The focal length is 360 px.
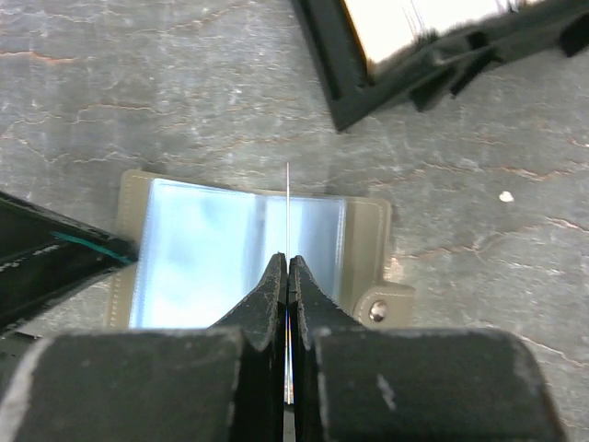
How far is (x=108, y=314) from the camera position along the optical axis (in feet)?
0.740

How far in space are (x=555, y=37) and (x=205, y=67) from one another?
205 mm

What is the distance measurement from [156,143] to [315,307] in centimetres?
18.0

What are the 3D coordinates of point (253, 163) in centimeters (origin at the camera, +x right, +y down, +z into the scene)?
(-2.4, -3.7, 22.4)

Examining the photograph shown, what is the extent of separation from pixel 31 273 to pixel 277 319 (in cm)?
12.8

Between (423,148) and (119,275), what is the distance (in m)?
0.200

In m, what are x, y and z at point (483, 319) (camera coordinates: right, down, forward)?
(0.113, 0.057, 0.212)

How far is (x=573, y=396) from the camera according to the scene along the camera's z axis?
8.16 inches

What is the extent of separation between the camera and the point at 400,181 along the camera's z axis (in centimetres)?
21.6

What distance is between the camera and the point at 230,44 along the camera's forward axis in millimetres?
226

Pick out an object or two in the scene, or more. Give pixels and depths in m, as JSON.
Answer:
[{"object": "grey marbled table", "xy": [138, 74], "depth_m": 0.231}]

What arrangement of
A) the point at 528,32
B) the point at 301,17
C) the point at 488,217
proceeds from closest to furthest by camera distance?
the point at 528,32
the point at 301,17
the point at 488,217

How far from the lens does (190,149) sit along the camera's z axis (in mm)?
228

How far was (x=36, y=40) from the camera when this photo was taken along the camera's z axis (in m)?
0.237

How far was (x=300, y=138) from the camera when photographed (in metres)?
0.222

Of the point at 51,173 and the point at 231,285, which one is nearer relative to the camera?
the point at 231,285

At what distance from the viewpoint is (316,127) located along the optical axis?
8.70 inches

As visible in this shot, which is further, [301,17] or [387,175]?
[387,175]
